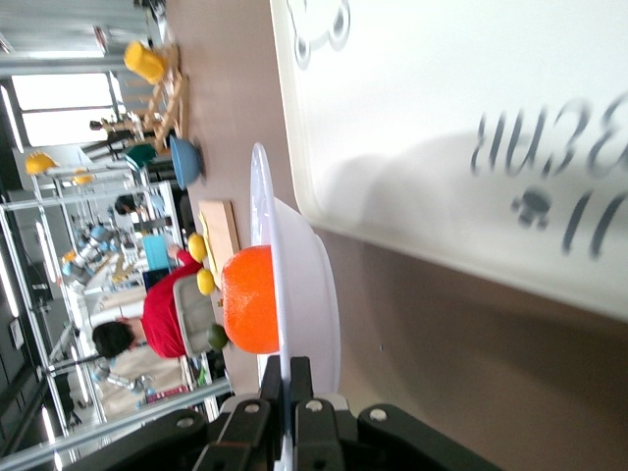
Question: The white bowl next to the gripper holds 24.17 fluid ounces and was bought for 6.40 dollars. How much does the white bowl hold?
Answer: 24.17 fluid ounces

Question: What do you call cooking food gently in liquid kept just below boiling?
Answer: Simmering

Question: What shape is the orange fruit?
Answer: It is roundish, like a ball.

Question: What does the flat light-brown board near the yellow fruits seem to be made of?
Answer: It seems to be made of wood.

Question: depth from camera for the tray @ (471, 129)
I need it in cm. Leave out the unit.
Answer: 20.9

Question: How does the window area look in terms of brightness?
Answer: It is so bright that it looks washed out to white.

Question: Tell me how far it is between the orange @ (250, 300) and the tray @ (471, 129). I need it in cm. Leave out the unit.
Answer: 15.3

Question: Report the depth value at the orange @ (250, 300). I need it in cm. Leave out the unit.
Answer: 20.2

